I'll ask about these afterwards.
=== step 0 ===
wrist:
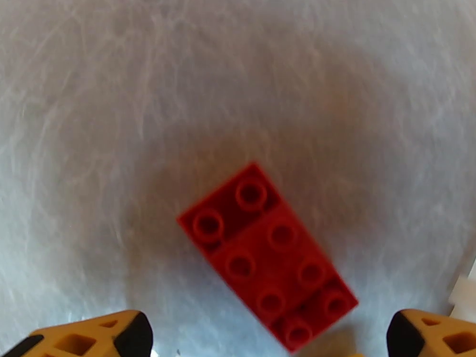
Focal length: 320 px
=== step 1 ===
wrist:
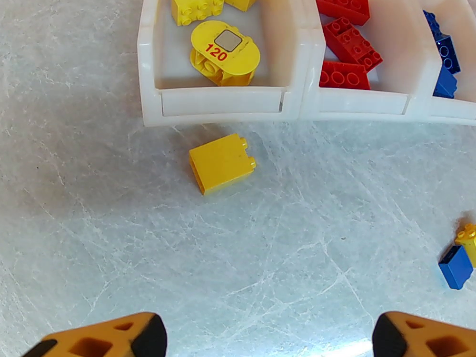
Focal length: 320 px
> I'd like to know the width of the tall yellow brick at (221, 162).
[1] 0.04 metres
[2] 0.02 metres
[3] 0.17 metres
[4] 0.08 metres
[1] 0.04 metres
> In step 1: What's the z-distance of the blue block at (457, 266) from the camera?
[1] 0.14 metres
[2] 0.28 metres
[2] 0.28 metres
